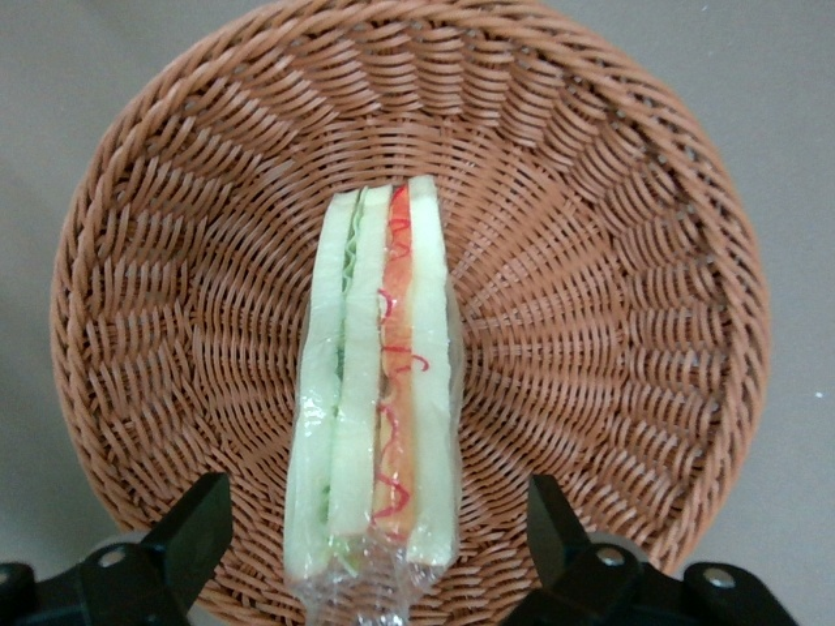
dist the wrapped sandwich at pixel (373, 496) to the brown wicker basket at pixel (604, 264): 15.3 centimeters
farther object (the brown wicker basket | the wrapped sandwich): the brown wicker basket
